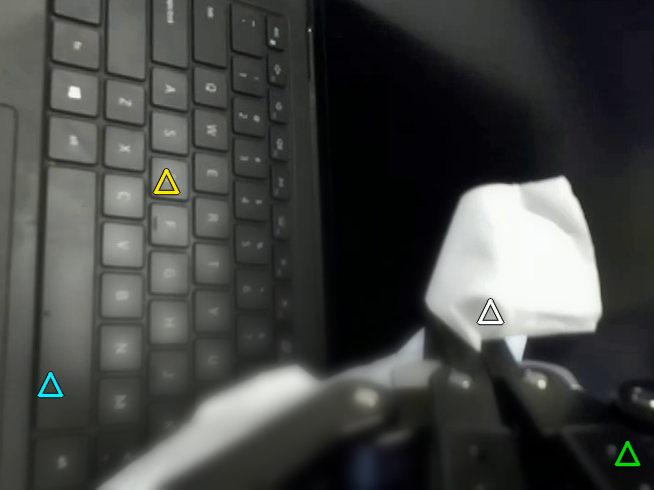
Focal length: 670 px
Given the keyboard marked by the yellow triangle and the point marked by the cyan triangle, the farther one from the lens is the keyboard marked by the yellow triangle.
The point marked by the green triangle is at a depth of 9.6 centimetres.
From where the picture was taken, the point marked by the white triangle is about 14.8 centimetres away.
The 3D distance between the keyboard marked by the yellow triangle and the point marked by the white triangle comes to 16.3 centimetres.
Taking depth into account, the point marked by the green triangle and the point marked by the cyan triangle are 19.4 centimetres apart.
